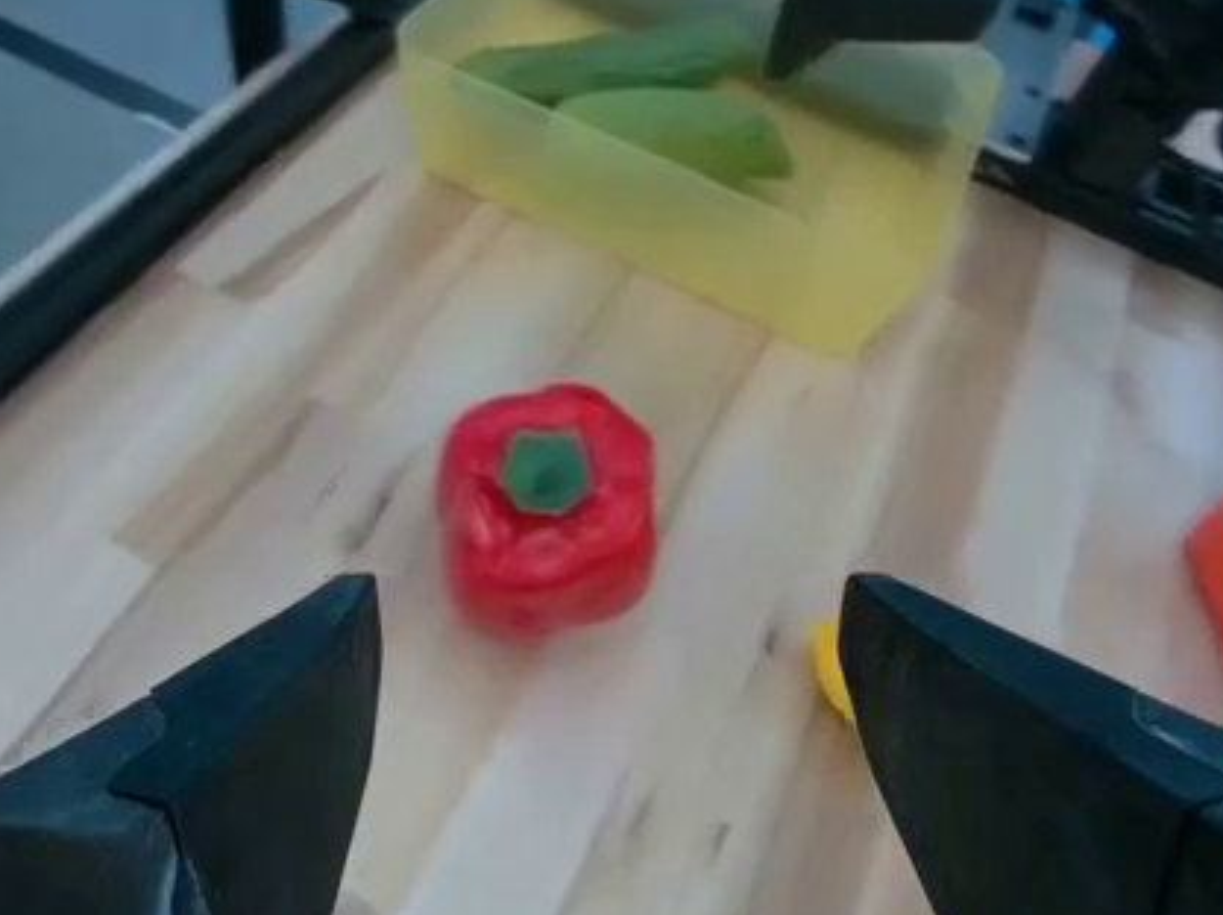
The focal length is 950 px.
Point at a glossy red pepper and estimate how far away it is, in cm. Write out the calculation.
Location: (546, 508)
Edge pixels: (543, 391), (550, 632)
Size in the image = sqrt((550 - 543)**2 + (632 - 391)**2) = 241 px
Actual size ~ 7.8 cm
Distance = focal length * actual size / size in the image = 950 * 7.8 / 241 = 30.7 cm
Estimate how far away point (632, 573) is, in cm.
30.5
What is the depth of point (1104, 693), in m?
0.075
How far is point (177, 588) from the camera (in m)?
0.335
